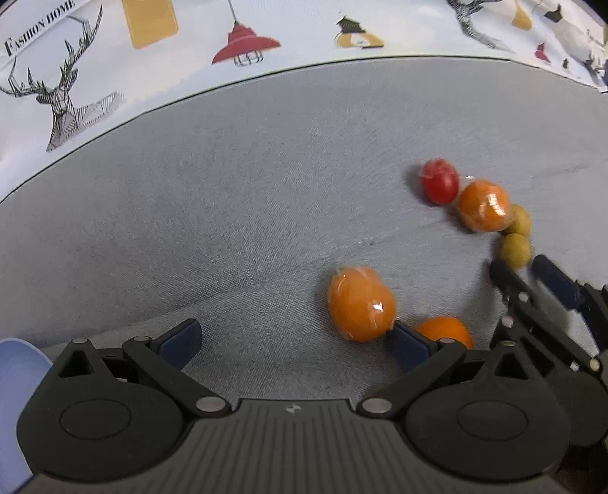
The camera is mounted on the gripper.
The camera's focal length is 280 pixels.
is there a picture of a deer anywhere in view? Yes, an antlered deer is printed on the white material at the top left.
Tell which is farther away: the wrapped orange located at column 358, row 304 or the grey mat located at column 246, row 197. The grey mat.
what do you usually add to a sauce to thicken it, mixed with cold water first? cornstarch
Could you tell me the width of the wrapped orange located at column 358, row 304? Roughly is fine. Around 3 cm, I'd say.
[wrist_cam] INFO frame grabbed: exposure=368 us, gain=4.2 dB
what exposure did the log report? 368 us
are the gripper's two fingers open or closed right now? open, spread apart
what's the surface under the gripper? It's a plain grey cloth-like surface.
